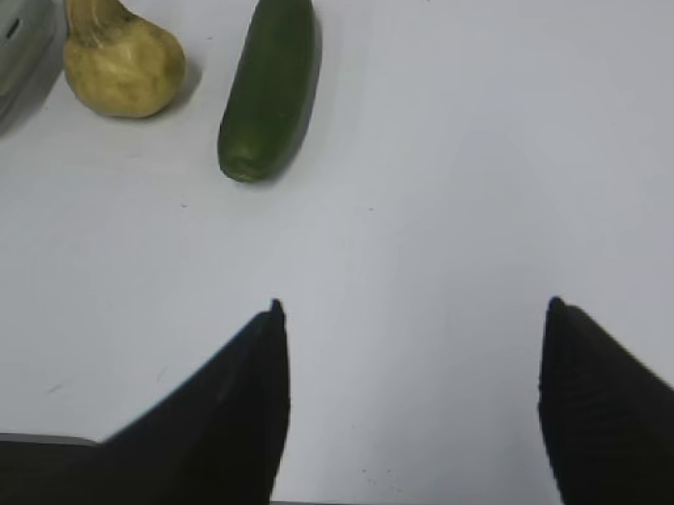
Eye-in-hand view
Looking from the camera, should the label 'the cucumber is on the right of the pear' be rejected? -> no
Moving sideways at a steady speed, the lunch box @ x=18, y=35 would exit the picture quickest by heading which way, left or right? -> left
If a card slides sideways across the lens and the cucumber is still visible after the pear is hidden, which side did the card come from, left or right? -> left
